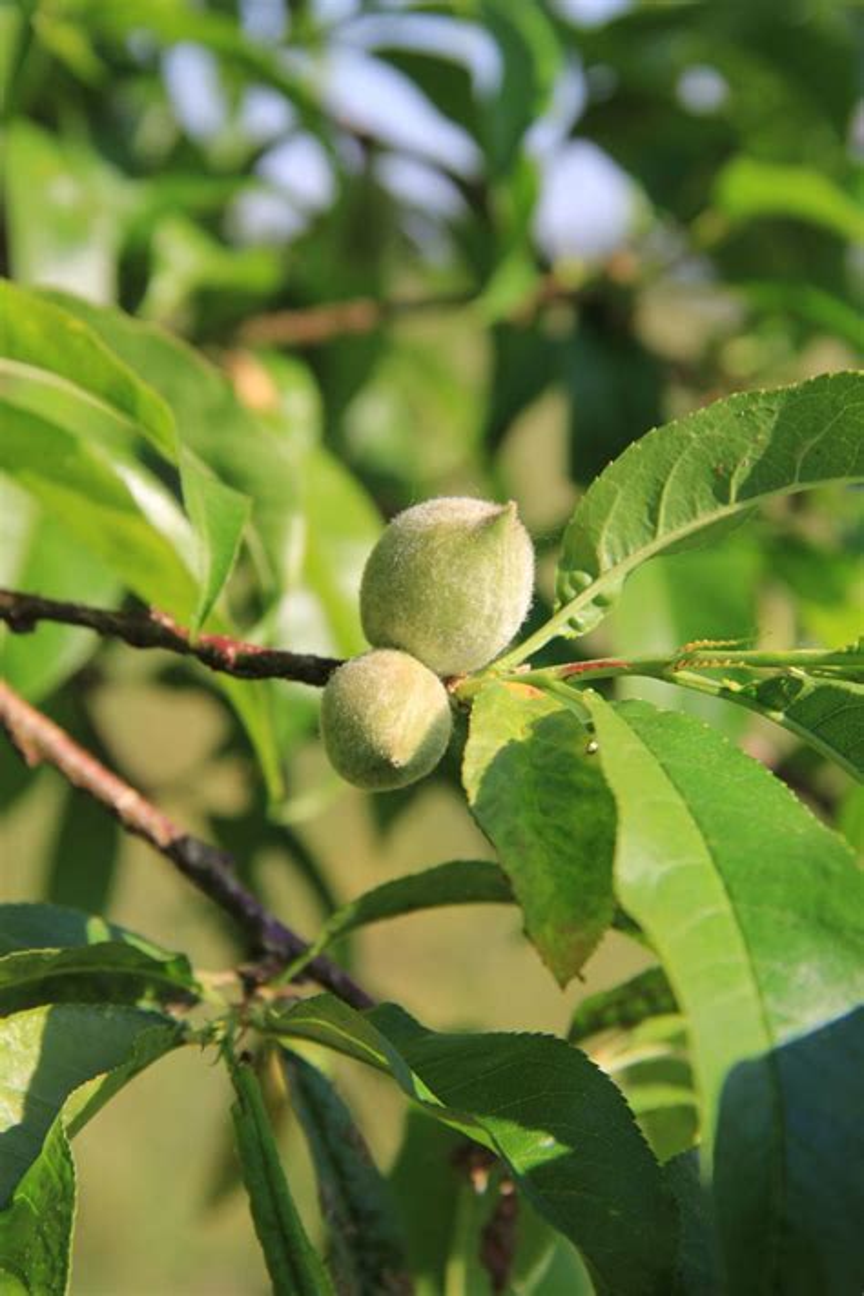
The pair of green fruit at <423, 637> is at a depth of 37.1 cm.
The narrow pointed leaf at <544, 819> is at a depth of 34.5 cm.
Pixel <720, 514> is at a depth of 37.9 cm.
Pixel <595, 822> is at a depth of 34.7 cm.
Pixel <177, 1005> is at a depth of 40.5 cm.
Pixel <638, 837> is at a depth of 33.1 cm.
